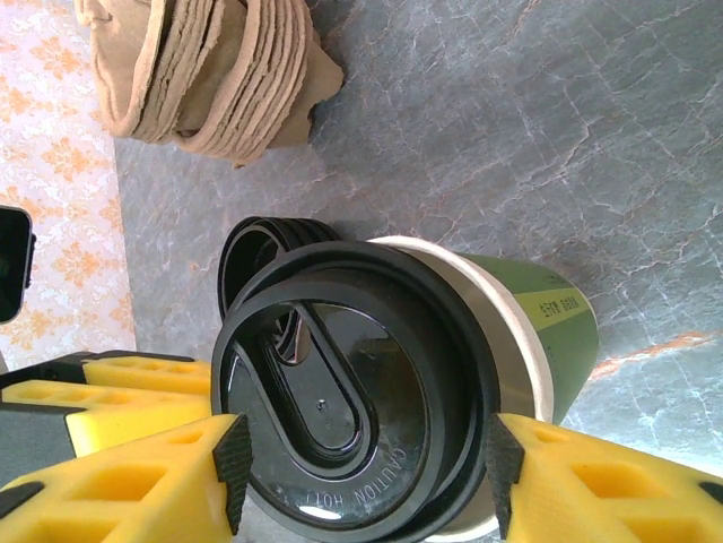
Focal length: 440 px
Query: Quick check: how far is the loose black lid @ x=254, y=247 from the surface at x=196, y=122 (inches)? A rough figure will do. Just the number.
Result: 3
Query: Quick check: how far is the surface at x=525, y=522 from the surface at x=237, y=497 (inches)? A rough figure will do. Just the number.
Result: 2
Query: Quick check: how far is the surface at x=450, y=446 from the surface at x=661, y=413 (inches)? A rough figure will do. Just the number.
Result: 5
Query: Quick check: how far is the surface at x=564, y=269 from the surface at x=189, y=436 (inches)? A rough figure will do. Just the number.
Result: 7
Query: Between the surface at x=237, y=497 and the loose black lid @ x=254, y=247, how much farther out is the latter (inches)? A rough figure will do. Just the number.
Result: 8
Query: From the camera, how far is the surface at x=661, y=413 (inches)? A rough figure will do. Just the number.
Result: 7
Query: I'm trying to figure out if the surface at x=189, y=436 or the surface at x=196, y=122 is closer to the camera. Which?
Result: surface at x=189, y=436
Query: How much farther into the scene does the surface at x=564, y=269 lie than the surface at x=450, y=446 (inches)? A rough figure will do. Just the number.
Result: 4
